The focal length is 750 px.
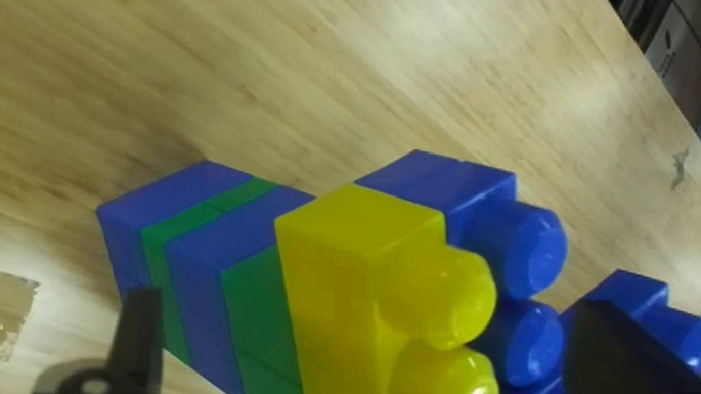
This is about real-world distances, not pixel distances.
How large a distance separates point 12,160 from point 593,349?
0.741 ft

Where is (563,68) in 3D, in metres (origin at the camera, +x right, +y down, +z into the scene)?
(0.147, -0.090, 0.564)

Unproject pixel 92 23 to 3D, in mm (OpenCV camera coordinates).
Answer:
(-105, -71, 297)

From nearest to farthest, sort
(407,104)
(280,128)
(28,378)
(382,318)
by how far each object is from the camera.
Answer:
(382,318) → (28,378) → (280,128) → (407,104)

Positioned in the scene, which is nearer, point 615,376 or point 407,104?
point 615,376

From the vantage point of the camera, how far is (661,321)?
272 millimetres

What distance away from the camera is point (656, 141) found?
703 millimetres

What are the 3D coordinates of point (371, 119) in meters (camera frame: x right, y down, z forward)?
(0.011, -0.044, 0.434)

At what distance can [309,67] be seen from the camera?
0.389m

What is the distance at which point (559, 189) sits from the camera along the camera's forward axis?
1.980 feet

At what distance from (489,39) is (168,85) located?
239 millimetres

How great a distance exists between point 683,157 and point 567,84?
9.20 inches

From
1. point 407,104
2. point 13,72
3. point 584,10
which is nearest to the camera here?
point 13,72

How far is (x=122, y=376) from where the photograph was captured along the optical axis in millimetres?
114

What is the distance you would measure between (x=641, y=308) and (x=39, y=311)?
23.4cm

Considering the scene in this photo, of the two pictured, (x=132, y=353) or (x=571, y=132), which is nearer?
(x=132, y=353)

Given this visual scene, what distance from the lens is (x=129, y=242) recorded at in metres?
0.303

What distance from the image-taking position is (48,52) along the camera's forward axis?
28.6cm

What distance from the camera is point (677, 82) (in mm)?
1312

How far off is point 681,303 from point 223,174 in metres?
0.654

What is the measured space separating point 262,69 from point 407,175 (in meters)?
0.155

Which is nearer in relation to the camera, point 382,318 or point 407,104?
point 382,318

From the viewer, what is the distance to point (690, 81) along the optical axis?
1.340 meters
